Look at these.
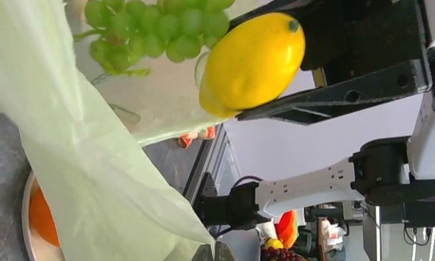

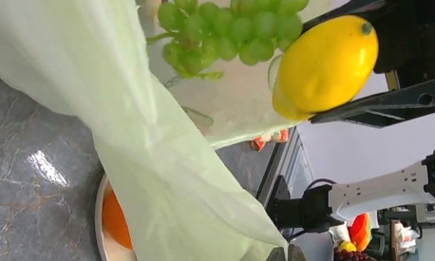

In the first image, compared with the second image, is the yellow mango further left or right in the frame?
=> left
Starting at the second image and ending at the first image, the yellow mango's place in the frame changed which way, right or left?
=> left
